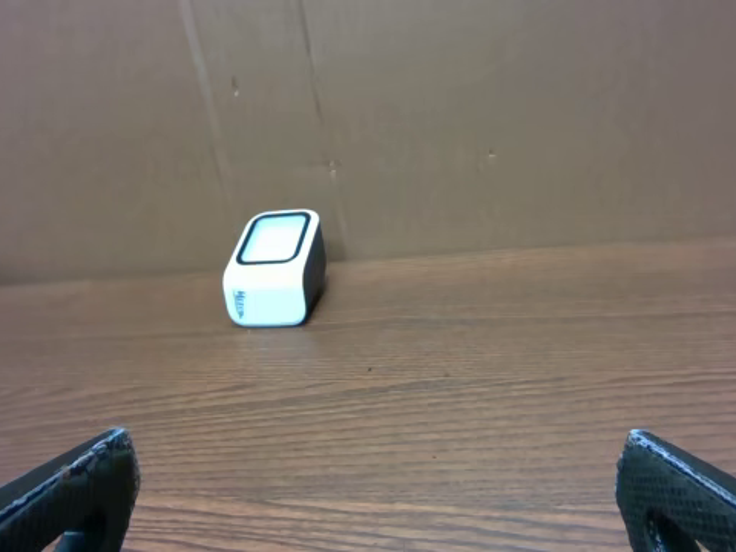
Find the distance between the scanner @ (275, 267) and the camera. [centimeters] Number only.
51.7
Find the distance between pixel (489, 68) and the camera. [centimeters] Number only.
54.3
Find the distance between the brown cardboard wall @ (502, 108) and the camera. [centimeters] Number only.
55.7
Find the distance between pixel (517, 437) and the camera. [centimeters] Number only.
34.2
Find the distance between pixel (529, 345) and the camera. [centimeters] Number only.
43.5
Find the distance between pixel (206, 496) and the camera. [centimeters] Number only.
33.7
